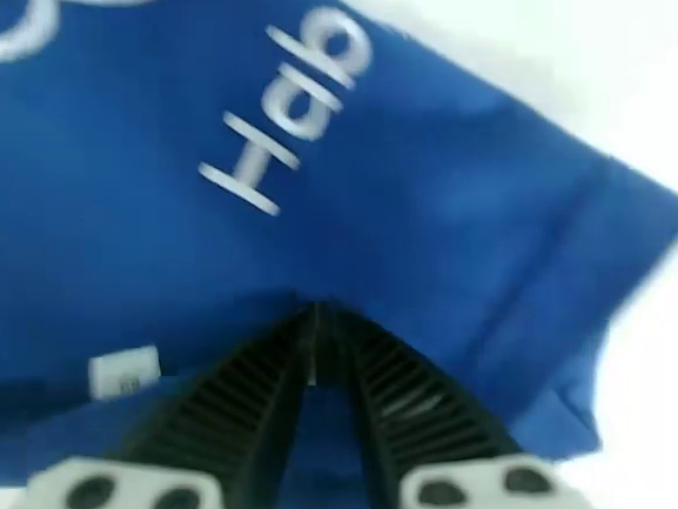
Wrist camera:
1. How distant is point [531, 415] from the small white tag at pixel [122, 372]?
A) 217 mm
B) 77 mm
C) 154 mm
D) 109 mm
D)
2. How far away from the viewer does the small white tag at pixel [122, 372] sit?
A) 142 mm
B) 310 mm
A)
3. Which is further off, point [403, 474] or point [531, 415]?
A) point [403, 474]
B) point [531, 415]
B)
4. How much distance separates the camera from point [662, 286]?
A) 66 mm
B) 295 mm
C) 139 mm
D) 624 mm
C)
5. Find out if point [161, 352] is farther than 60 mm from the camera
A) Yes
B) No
A)
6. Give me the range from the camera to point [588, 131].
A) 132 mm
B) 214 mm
A)
